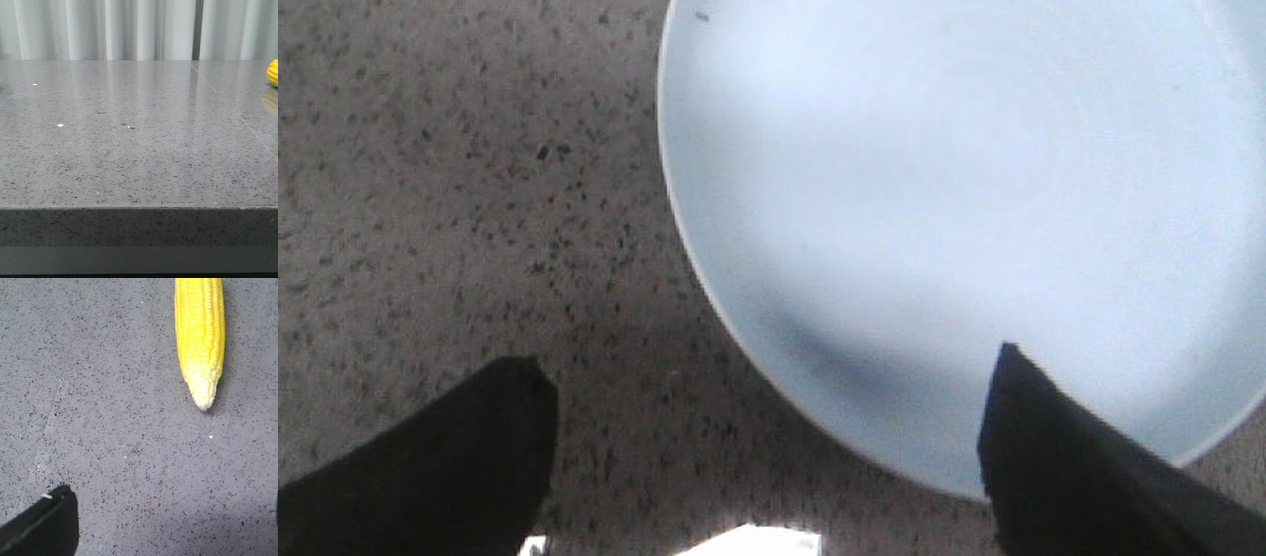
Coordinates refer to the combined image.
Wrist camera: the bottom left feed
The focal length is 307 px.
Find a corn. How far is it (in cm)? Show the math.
Position in the image: (201, 334)
Endpoints: (177, 344), (225, 343)
Size in pixels = sqrt((225 - 177)**2 + (344 - 343)**2) = 48 px
Physical size ~ 4.5 cm
Depth = focal length * physical size / size in pixels = 307 * 4.5 / 48 = 28.8 cm
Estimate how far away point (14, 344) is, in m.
0.322
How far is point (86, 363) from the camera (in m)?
0.312
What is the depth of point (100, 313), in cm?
34.7
